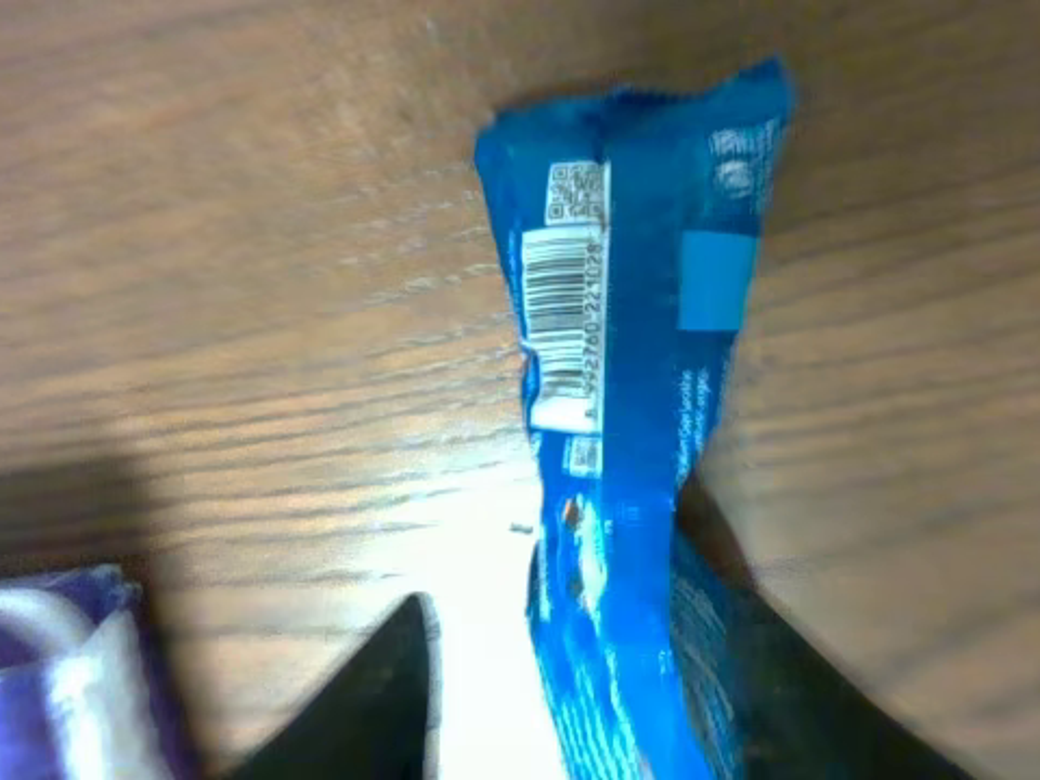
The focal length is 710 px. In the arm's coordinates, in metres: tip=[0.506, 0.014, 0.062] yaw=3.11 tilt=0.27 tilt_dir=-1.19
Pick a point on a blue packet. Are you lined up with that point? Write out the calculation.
Blue packet: at (625, 174)
Spot straight below the gripper: (593, 480)
Offset right in the picture ≈ 0.007 m
Offset up in the picture ≈ 0.063 m
Picture right, in the arm's axes = (cos(yaw), sin(yaw)) = (cos(3.11), sin(3.11)) = (-1.000, 0.032)
Picture up, in the arm's axes = (-sin(yaw), cos(yaw)) = (-0.032, -1.000)
Move = offset right × picture right + offset up × picture up = 0.007 × (-1.000, 0.032) + 0.063 × (-0.032, -1.000) = (-0.009, -0.063) m
New position = tip + move = (0.506, 0.014) + (-0.009, -0.063) = (0.497, -0.049) m
Distance to move = √((-0.009)² + (-0.063)²) = 0.064 m
Lined up (within 0.02 m)? 0.064 ≥ 0.02, so no
